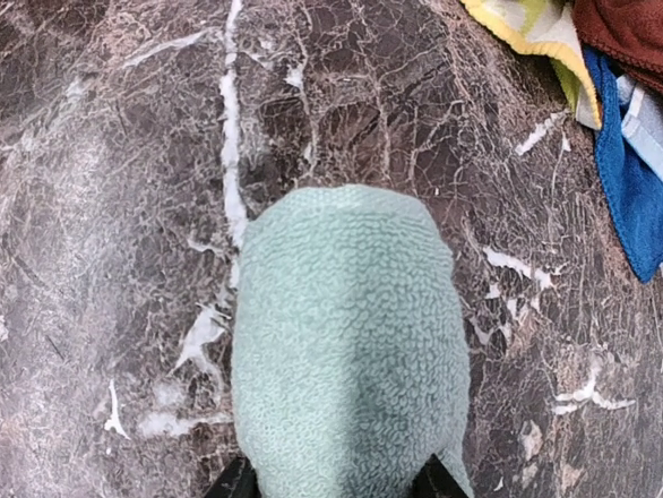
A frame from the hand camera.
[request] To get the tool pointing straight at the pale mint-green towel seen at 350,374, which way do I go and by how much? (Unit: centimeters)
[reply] 0.3 centimetres to the right, 4.0 centimetres up
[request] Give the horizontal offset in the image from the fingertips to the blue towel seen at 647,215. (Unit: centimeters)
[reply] 17.8 centimetres to the right
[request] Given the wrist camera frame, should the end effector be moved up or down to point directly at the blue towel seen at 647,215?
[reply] Up
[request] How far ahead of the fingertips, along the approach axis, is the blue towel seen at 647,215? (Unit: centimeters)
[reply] 10.3 centimetres
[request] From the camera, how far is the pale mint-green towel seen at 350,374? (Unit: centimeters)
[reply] 7.0 centimetres
